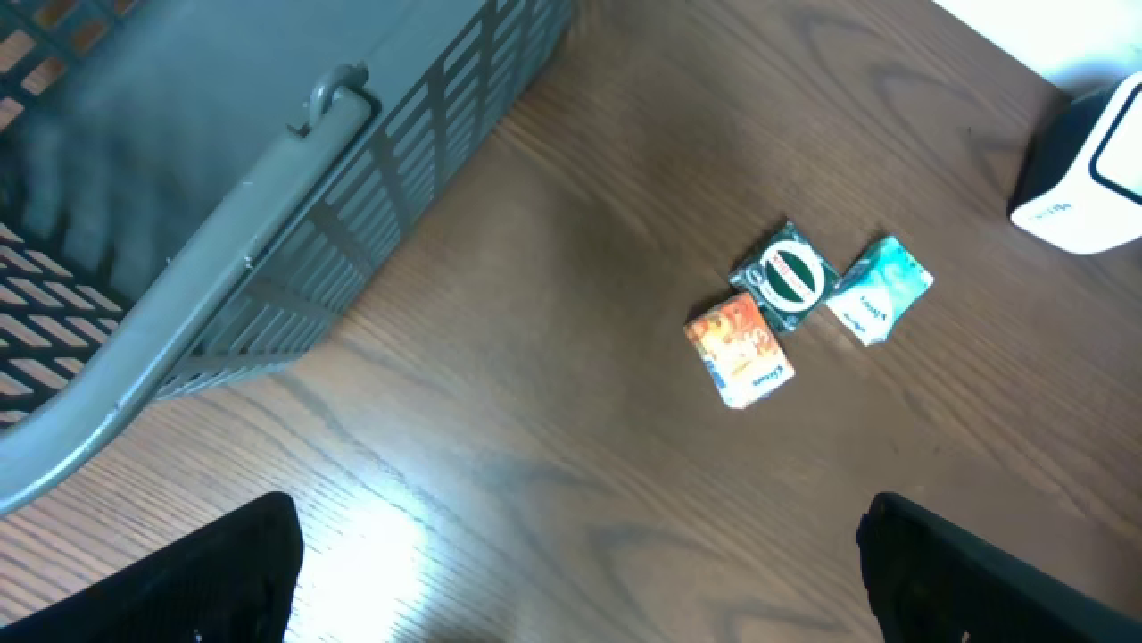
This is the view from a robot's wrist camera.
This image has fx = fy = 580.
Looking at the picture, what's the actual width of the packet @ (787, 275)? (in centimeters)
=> 6.2
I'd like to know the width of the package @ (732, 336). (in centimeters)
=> 5.4
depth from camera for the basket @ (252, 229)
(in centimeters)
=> 17.5
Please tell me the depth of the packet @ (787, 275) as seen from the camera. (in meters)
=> 0.450
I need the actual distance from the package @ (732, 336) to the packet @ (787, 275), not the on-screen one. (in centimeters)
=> 7.1
